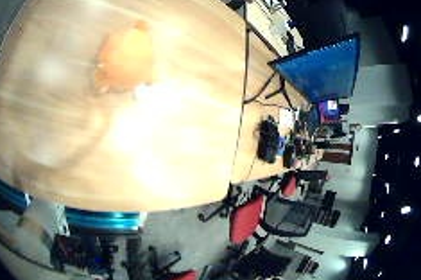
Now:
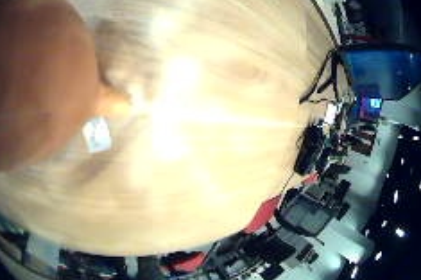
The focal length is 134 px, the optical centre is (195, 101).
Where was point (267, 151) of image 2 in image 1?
[224, 123]
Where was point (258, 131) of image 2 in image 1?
[215, 108]
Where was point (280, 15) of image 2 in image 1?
[224, 49]
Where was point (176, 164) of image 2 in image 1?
[173, 115]
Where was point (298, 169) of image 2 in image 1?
[260, 155]
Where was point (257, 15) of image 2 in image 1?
[210, 50]
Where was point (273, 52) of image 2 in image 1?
[219, 68]
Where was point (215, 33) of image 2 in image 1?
[190, 58]
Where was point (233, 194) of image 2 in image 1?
[206, 150]
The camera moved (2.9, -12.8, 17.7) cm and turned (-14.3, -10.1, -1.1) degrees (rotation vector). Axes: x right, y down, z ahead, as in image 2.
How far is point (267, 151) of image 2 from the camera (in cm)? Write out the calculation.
Same point in image 1: (224, 123)
Lens distortion: too large to triangulate
Depth by eye ≈ 22.9 cm
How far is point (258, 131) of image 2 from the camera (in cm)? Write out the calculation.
Same point in image 1: (215, 108)
Lens distortion: too large to triangulate
Depth by eye ≈ 20.6 cm
